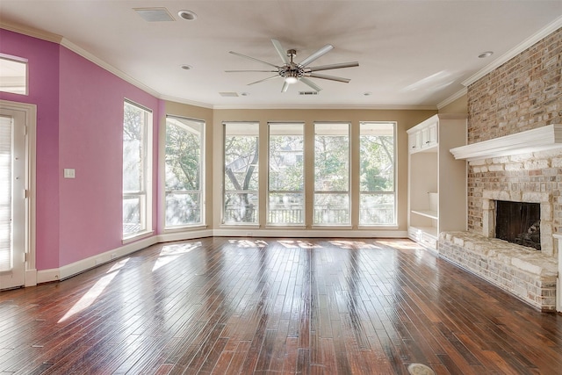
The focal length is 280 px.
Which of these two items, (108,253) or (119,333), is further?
(108,253)

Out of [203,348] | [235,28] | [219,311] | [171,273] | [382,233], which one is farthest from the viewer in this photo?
[382,233]

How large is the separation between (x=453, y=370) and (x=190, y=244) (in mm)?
5052

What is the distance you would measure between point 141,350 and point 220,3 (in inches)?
128

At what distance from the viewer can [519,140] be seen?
11.3 feet

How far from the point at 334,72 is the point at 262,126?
2.53 m

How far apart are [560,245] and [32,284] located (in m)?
5.97

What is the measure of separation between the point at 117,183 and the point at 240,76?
111 inches

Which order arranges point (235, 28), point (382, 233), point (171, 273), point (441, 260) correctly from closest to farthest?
point (235, 28) < point (171, 273) < point (441, 260) < point (382, 233)

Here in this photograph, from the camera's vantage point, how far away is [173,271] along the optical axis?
13.5ft

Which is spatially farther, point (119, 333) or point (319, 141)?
point (319, 141)

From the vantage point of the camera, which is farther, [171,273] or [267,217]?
[267,217]

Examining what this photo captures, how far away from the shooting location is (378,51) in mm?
3945

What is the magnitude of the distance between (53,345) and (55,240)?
1.90m

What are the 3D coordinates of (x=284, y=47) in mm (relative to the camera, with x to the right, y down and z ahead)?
(54, -1921, 3891)

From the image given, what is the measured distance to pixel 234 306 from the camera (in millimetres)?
2961

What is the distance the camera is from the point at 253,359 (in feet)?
6.75

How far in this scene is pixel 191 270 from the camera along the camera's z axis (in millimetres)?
4180

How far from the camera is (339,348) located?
86.7 inches

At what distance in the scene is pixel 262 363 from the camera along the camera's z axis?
6.61 ft

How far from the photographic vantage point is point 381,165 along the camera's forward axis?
6777 millimetres

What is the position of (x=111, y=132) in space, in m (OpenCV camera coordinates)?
(-2.83, -0.93, 4.73)

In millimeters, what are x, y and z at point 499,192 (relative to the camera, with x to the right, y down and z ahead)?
(3283, 79, 4254)
